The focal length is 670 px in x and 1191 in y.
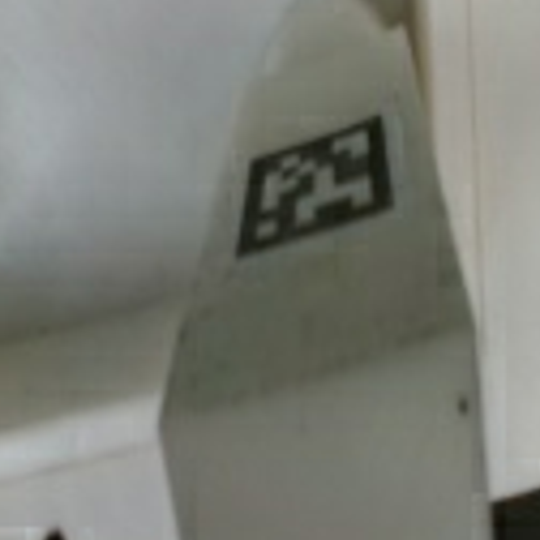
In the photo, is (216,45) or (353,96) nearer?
(353,96)

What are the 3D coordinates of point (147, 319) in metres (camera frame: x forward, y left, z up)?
(0.163, 0.029, -0.007)

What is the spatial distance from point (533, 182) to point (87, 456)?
9.7 centimetres

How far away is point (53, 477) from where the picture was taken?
0.150 metres

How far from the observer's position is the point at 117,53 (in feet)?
0.499

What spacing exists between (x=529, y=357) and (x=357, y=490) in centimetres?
8.1

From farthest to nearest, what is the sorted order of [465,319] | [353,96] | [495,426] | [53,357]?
[53,357] > [495,426] > [353,96] > [465,319]

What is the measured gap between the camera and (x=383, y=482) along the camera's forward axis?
0.214ft

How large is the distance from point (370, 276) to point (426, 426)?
0.51 inches

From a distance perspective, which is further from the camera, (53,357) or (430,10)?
(53,357)

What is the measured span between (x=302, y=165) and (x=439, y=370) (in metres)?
0.039

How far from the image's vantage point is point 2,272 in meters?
0.166

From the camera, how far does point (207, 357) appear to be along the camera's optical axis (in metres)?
0.070

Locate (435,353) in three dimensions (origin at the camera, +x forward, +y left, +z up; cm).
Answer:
(6.2, -1.5, -0.4)

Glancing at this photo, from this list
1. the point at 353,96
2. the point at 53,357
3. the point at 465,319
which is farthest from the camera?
the point at 53,357

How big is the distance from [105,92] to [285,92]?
5.3 cm

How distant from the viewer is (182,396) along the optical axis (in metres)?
0.067

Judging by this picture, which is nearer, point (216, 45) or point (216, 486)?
point (216, 486)

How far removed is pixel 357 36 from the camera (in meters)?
0.131

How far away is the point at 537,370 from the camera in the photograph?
0.135 metres

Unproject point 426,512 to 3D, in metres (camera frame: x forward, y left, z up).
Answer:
(0.066, -0.015, -0.013)

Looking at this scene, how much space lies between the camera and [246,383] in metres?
0.066
